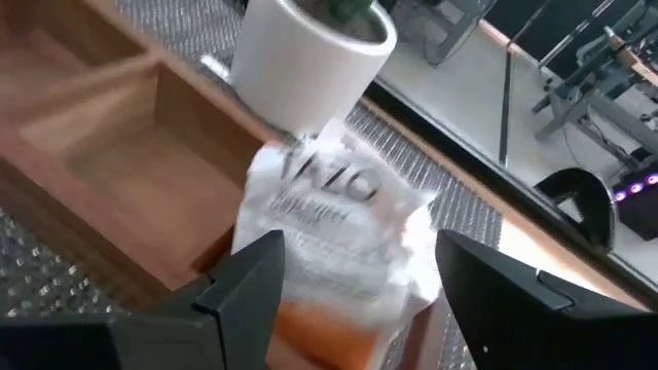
### How far apart are point x=299, y=231 and point x=6, y=297 in real space, point to point?
[a] 10.6 centimeters
[b] 17.1 centimeters
[c] 27.6 centimeters
[d] 44.5 centimeters
a

### Give me the direct distance from point x=96, y=305 to point x=289, y=22.
[a] 35.1 centimeters
[b] 16.0 centimeters
b

### Is point x=194, y=105 in excess of 20 centimeters from the lens?
[a] No
[b] Yes
a

### Where along the depth axis is point x=465, y=109, counting from the camera?
[a] 255.4 centimeters
[b] 373.4 centimeters
[c] 546.1 centimeters
a

### How far does the camera sit from point x=6, y=297?
[a] 22.3 centimeters
[b] 11.6 centimeters
b

### Point x=488, y=336 and point x=299, y=231: which one is nearer to the camera?
[a] point x=299, y=231
[b] point x=488, y=336
b

### 23 centimeters: is point x=96, y=305 farther than that from the camera?
[a] Yes
[b] No
b

### Please give distance of point x=465, y=109 from point x=488, y=336.
[a] 272.8 centimeters
[b] 936.6 centimeters
[c] 505.5 centimeters
a

